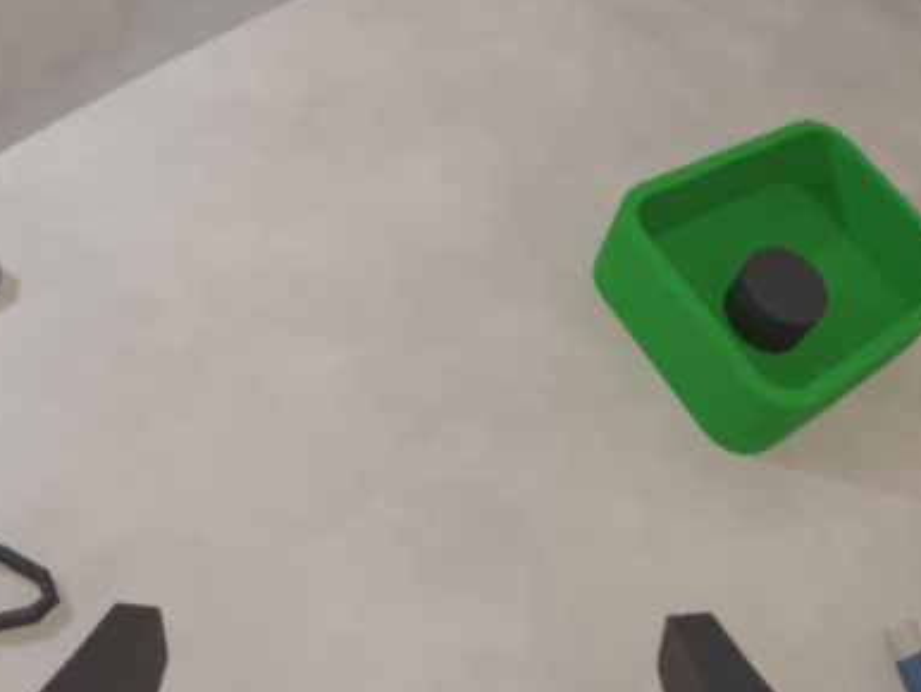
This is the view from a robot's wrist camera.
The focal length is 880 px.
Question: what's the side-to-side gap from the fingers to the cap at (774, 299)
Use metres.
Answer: Right 0.147 metres.

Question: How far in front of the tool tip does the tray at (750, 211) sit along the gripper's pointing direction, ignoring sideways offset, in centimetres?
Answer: 29.8 centimetres.

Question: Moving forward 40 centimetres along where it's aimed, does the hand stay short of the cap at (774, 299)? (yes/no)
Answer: No.

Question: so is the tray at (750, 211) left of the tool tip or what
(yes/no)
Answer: No.

